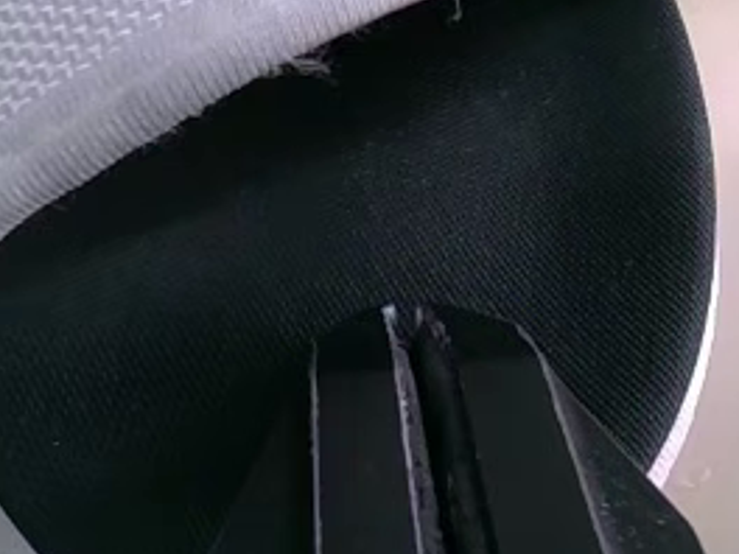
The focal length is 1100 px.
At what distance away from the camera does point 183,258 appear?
105mm

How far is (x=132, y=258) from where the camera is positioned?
0.105m

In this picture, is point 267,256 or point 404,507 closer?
point 404,507

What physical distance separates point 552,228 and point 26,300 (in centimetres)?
5.2

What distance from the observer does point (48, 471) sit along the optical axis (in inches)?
3.86

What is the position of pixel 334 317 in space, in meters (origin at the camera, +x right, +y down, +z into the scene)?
(-0.003, 0.004, 0.104)

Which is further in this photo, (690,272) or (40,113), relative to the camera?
(690,272)

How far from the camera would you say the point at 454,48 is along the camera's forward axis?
116mm

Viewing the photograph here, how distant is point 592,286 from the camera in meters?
0.108

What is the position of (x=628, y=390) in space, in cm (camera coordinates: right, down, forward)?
(2.4, 1.1, 10.4)

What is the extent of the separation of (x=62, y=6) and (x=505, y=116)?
4.7 centimetres

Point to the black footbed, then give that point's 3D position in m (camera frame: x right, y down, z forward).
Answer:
(348, 208), at (-0.002, -0.007, 0.109)

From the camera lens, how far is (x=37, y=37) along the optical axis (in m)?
0.087

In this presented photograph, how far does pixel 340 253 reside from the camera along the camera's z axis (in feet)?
0.351

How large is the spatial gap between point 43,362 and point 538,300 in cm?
4.8

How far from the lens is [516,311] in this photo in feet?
0.348

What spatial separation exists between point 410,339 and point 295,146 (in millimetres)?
29

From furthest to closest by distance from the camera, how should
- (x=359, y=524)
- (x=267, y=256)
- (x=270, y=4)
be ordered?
(x=267, y=256), (x=270, y=4), (x=359, y=524)
